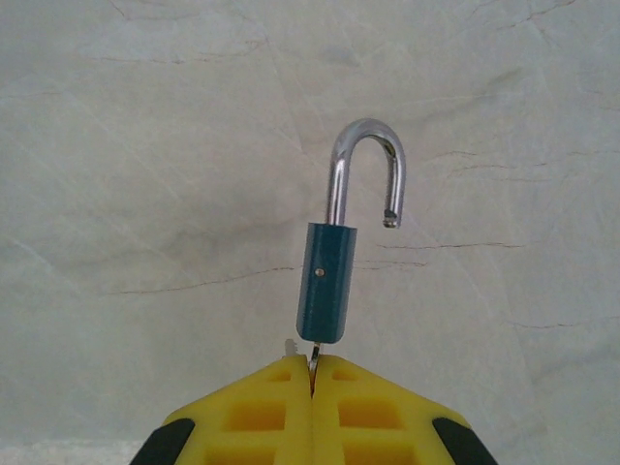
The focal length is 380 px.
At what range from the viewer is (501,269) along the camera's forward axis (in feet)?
0.509

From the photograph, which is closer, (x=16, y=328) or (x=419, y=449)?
(x=419, y=449)

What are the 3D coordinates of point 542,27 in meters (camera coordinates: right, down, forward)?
(0.096, -0.084, 0.153)

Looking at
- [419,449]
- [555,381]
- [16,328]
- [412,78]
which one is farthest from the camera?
[555,381]

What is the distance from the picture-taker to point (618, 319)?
0.169 m

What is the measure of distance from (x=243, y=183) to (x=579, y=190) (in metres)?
0.142

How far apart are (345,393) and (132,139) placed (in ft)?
0.338

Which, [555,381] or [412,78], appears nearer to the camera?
[412,78]

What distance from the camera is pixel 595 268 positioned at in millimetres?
165

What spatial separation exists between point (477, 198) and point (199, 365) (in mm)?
123

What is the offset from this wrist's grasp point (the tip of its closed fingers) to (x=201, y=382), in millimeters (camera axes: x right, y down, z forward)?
(-38, 17, 40)

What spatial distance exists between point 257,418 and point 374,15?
0.451 ft

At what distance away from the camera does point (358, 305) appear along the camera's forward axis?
0.143 meters

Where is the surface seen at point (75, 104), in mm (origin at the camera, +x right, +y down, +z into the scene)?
(-73, -41, 120)

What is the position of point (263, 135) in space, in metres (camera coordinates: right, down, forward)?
(-0.015, -0.034, 0.133)

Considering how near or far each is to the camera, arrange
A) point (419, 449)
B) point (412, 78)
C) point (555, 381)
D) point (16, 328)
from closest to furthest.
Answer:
point (419, 449)
point (16, 328)
point (412, 78)
point (555, 381)

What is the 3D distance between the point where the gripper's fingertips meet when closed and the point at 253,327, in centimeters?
4.7

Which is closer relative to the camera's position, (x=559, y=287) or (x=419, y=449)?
(x=419, y=449)

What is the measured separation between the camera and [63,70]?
0.119 meters

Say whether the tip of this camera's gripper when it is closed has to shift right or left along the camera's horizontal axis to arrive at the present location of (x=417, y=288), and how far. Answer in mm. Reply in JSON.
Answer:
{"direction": "right", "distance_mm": 42}

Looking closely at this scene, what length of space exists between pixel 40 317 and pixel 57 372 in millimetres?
19

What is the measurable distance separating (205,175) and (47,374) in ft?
0.271

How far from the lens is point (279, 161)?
134 mm

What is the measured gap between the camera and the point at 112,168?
0.123 metres

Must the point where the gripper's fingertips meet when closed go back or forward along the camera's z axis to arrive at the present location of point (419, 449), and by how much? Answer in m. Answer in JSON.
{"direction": "back", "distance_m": 0.036}

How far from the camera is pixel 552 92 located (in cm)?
15.6

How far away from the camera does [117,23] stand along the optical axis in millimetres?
121
